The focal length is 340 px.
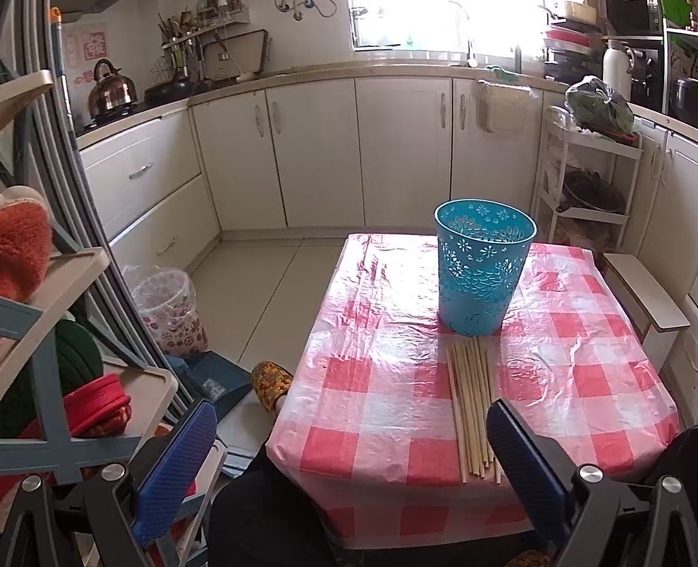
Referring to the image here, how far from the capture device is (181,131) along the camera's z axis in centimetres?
122.1

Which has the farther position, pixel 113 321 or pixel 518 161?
pixel 518 161

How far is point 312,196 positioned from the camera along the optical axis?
144.3cm

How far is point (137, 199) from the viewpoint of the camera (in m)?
1.03

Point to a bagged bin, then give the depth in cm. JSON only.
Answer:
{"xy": [165, 307], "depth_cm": 85.7}

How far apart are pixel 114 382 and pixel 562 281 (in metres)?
0.67

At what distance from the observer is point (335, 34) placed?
1412 millimetres

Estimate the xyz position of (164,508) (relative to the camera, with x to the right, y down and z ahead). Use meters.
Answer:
(-0.049, 0.058, 0.064)

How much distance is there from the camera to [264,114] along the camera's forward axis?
123.8 cm

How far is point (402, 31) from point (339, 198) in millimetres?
1019

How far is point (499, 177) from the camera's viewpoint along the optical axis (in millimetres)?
1234

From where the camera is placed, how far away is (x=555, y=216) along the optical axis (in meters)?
1.03

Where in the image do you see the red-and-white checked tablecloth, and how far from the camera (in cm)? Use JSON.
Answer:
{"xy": [581, 368], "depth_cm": 36.7}

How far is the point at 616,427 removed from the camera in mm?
281

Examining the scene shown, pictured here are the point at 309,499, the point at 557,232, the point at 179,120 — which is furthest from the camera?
the point at 179,120

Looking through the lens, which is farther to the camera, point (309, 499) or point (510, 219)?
point (510, 219)

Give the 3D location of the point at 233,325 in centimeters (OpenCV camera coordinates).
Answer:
(-41.5, 14.7, 115.2)

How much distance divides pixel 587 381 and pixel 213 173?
1.57 metres

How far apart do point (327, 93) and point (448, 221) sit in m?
0.99
